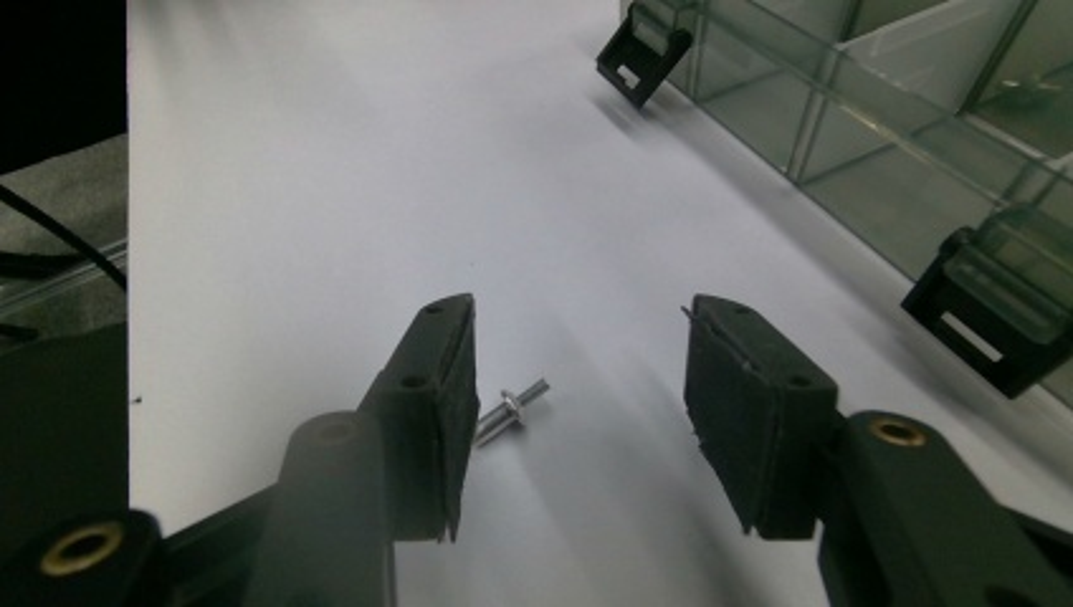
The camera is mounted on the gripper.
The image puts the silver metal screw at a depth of 118 millimeters.
